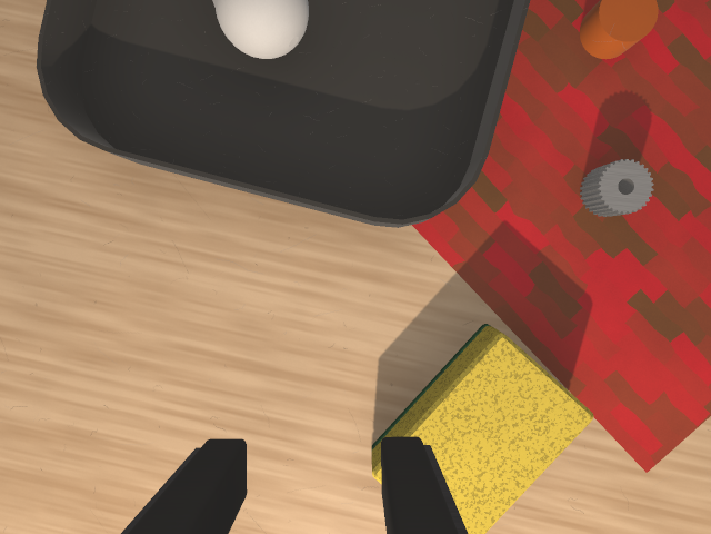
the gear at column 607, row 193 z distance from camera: 24 cm
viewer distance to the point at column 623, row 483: 27 cm
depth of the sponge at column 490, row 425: 24 cm
